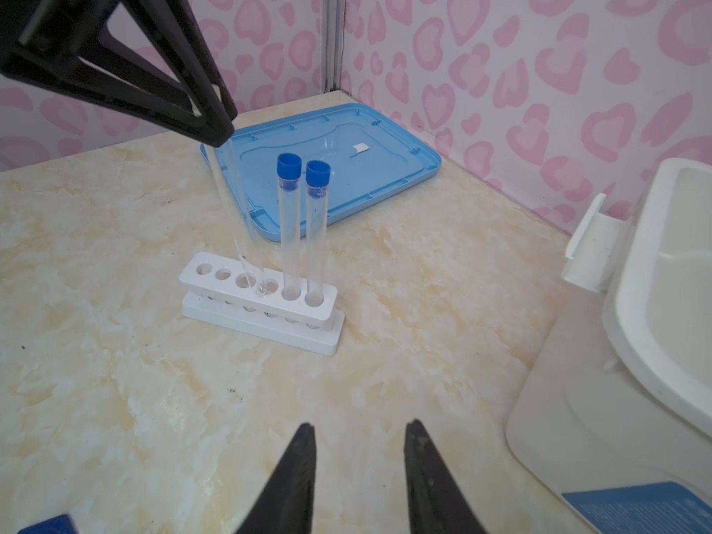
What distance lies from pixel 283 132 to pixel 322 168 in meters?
0.378

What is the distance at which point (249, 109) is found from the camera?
65.4cm

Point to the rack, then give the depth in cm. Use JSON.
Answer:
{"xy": [257, 318], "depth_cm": 28.8}

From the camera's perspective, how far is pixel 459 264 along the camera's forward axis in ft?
1.255

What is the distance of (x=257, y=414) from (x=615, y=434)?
242mm

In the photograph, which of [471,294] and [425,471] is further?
[471,294]

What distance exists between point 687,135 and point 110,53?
1.750 feet

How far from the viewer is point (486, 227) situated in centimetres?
43.3

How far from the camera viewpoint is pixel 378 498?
0.225m

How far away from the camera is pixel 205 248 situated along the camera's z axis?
0.356 metres

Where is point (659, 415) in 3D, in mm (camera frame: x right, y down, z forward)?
(136, 62, 132)

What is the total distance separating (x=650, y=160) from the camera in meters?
0.368

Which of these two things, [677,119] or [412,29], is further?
[412,29]

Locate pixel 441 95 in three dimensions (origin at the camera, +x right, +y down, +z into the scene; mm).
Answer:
(156, -290, 540)

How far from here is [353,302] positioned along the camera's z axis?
0.330m

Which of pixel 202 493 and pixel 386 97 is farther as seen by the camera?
pixel 386 97

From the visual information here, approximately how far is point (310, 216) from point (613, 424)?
0.684 ft

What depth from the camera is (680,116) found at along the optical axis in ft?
1.101
